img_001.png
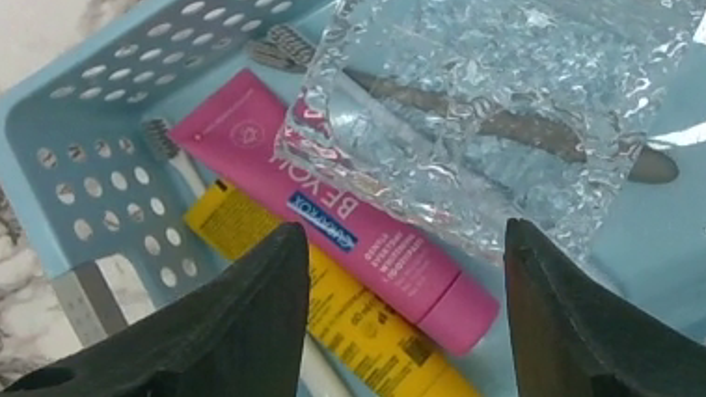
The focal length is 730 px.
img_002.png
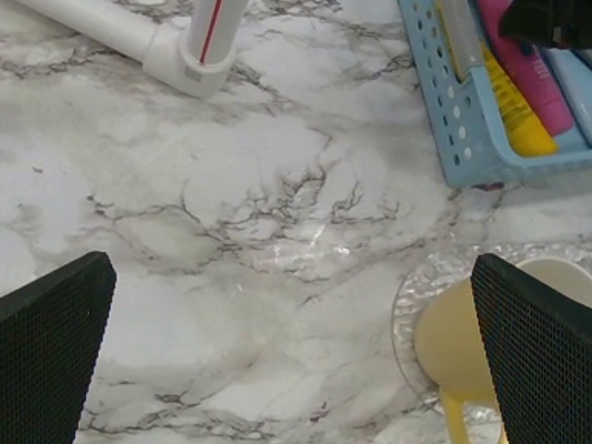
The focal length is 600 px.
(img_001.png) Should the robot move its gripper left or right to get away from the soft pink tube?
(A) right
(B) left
(A) right
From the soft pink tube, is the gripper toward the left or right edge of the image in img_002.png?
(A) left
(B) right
(A) left
